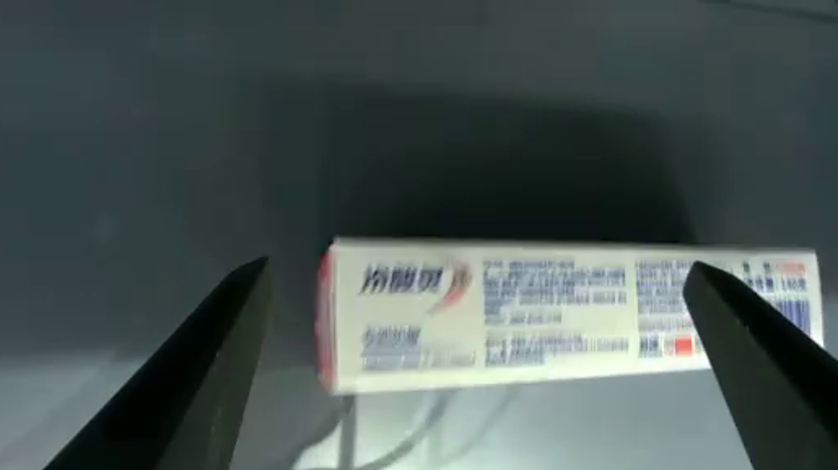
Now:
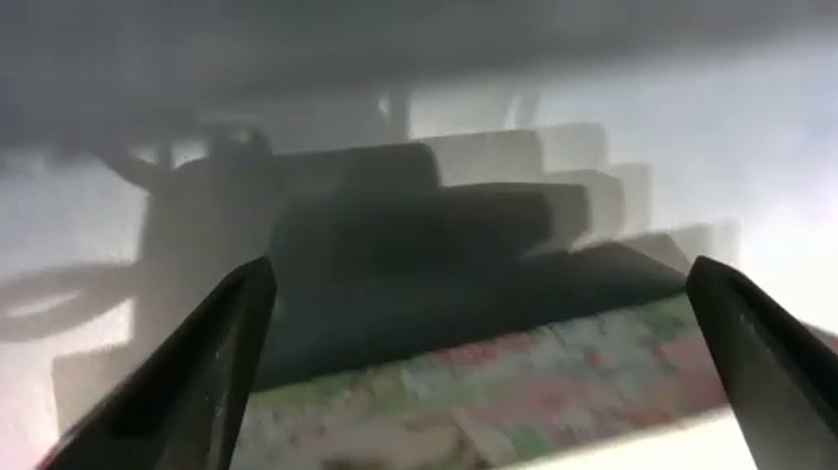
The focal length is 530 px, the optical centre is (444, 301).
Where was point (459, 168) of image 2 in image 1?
[560, 398]
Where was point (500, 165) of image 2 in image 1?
[582, 398]
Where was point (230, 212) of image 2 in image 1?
[433, 414]
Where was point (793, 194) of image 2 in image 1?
hidden
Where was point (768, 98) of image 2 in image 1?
hidden
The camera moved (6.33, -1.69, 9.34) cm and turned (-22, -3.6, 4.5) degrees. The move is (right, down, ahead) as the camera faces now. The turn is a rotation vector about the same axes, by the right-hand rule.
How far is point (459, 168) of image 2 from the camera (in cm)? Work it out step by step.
Same point in image 1: (560, 398)
Lens distortion: small
Corrected for the turn = (560, 398) rotated by (22, 3.6, -4.5) degrees = (596, 181)
Disparity in x = 596 − 459 = 137 px
Pixels from centre = 596 − 444 = 152 px
Depth = (focal length × move right − pixels from centre × move ahead) ÷ disparity = (530 × 6.33 − 152 × 9.34) ÷ 137 = (3354.9 − 1419.68) ÷ 137 = 1935.22 ÷ 137 = 14.1 cm
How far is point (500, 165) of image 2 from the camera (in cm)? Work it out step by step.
Same point in image 1: (582, 398)
Lens distortion: small
Corrected for the turn = (582, 398) rotated by (22, 3.6, -4.5) degrees = (619, 179)
Disparity in x = 619 − 500 = 119 px
Pixels from centre = 619 − 444 = 175 px
Depth = (focal length × move right − pixels from centre × move ahead) ÷ disparity = (530 × 6.33 − 175 × 9.34) ÷ 119 = (3354.9 − 1634.5) ÷ 119 = 1720.4 ÷ 119 = 14.5 cm
